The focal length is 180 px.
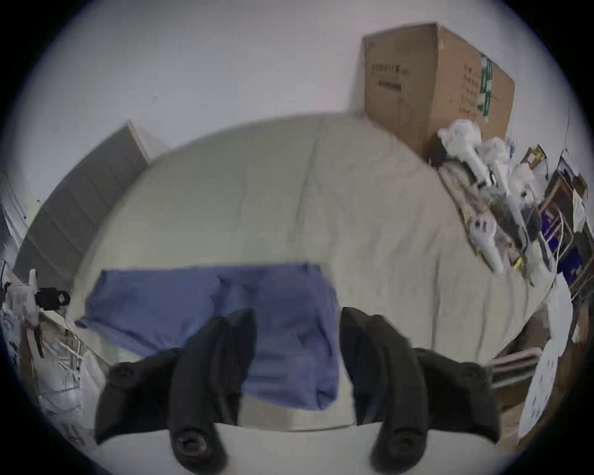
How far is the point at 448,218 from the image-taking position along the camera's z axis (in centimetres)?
29.9

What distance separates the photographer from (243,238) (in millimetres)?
327

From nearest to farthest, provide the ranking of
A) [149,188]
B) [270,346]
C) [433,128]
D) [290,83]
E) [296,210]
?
[270,346] < [296,210] < [433,128] < [149,188] < [290,83]

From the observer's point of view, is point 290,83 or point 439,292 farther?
point 290,83

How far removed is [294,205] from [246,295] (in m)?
0.21

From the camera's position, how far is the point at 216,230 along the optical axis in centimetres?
35.0

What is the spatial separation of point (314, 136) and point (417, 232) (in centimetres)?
51.5

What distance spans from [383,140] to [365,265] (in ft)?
1.79

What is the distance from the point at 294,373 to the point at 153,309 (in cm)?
28.3

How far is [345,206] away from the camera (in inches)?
13.67

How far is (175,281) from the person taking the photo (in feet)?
0.92

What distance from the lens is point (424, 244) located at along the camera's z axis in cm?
27.1

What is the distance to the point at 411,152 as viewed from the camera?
486 millimetres

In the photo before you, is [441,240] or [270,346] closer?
[270,346]

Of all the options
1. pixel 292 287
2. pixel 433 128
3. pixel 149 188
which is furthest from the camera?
pixel 149 188

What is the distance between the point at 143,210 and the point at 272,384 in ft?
2.20

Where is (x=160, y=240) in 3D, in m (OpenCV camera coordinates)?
(-0.348, 0.007, 0.360)

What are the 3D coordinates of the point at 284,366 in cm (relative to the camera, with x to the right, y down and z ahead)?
(-1.6, 16.4, 18.5)

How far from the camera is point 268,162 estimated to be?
0.50 metres

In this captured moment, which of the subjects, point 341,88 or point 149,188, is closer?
point 149,188

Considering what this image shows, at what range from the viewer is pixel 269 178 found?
441 mm

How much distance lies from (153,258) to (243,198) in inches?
10.56

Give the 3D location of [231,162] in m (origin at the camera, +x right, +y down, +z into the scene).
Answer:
(-0.225, -0.261, 0.544)
